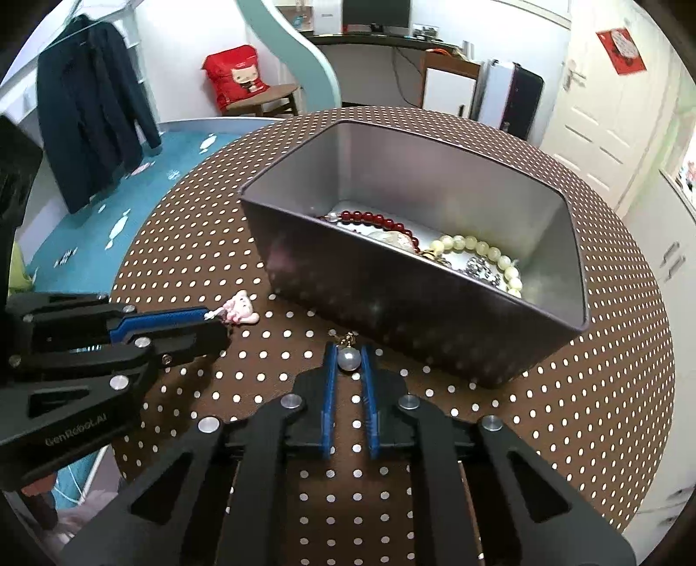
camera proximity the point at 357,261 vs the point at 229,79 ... The point at 357,261.
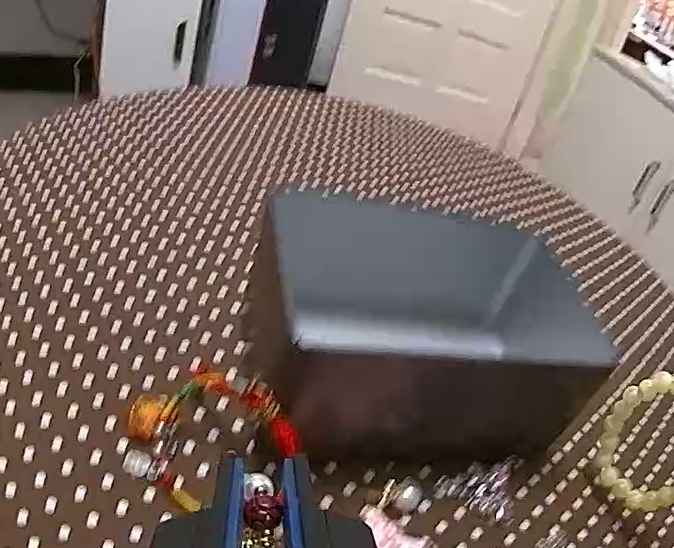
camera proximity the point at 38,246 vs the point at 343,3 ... The point at 38,246.
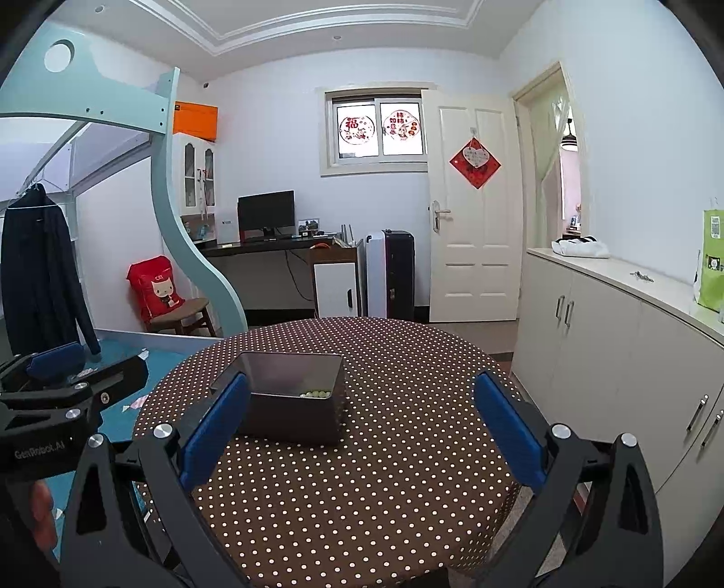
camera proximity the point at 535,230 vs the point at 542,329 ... The point at 542,329.
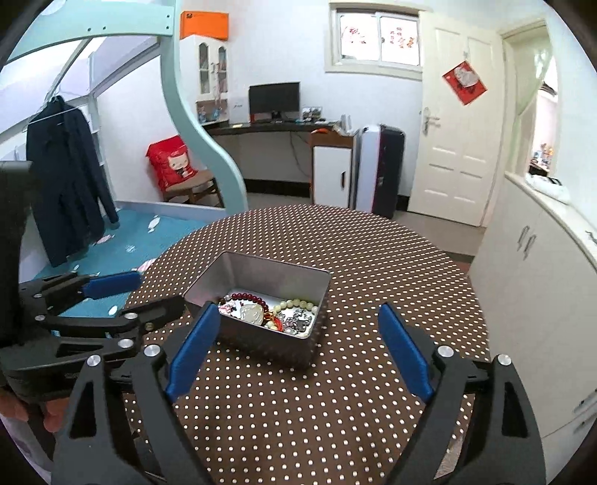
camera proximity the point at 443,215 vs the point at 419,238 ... The point at 419,238.
